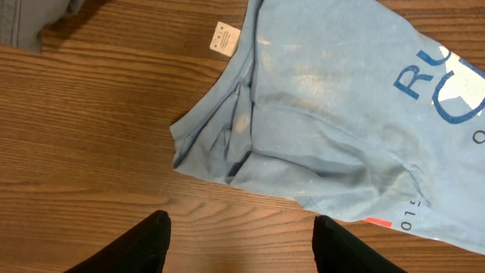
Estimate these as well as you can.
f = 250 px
Q1. Give your best guess for how wide the small white tag @ (224, 39) is.
A1. 2.4 cm

Q2. How far off is the small white tag @ (224, 39) from the fabric @ (334, 124)?
A2. 14.4 cm

Q3. What is the distance between the camera and the small white tag @ (224, 39)?
A3. 23.7 cm

Q4. What's the distance to the fabric @ (334, 124) from the camera position?
A4. 26.3 cm

